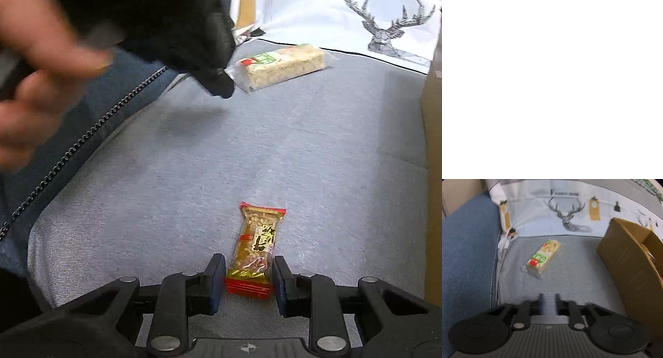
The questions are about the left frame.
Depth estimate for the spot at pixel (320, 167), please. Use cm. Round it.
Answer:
21 cm
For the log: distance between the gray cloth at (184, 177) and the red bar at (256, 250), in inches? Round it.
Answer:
4 in
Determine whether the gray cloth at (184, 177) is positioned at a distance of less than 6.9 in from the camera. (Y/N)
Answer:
N
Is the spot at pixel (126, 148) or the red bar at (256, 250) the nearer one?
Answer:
the red bar at (256, 250)
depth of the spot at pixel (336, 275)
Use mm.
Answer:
146 mm
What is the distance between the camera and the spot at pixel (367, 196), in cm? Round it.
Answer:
18 cm
